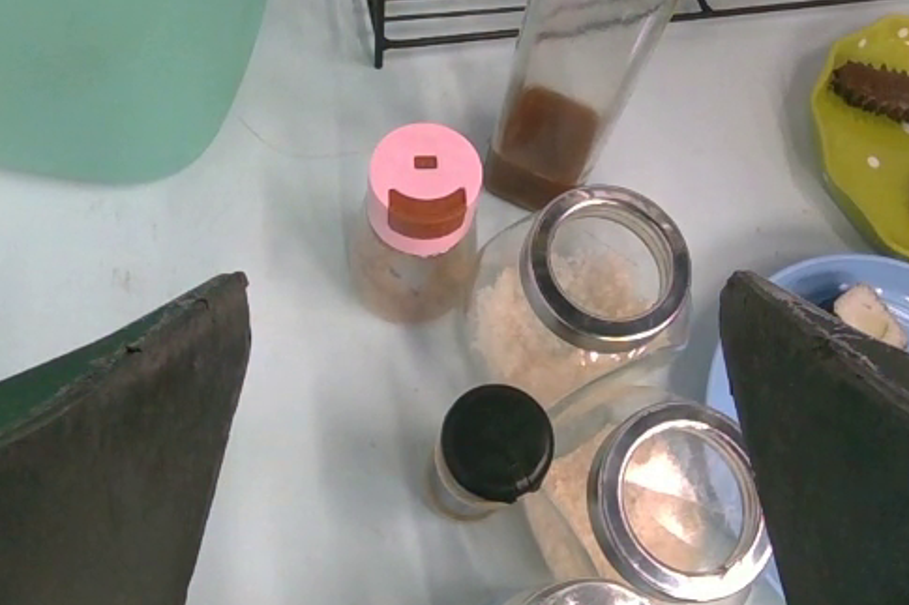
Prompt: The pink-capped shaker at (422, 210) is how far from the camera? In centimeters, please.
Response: around 32.3 cm

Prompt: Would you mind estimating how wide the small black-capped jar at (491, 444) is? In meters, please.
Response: around 0.043 m

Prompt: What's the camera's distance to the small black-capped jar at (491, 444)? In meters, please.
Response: around 0.286 m

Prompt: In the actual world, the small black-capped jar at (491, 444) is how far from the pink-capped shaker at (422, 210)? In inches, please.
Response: around 3.7 in

